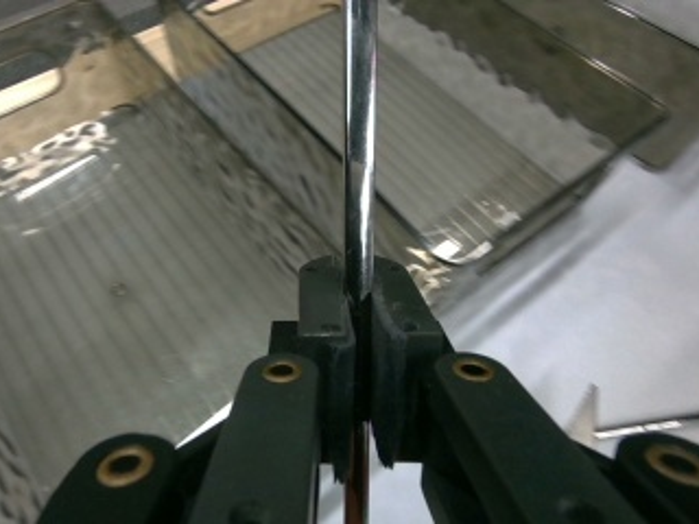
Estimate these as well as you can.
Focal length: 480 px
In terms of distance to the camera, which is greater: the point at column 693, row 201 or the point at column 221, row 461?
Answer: The more distant is the point at column 693, row 201.
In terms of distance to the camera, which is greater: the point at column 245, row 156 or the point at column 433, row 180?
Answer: The more distant is the point at column 433, row 180.
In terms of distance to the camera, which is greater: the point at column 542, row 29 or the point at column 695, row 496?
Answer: The more distant is the point at column 542, row 29.
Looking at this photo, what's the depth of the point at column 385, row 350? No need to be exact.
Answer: 3 inches or so.
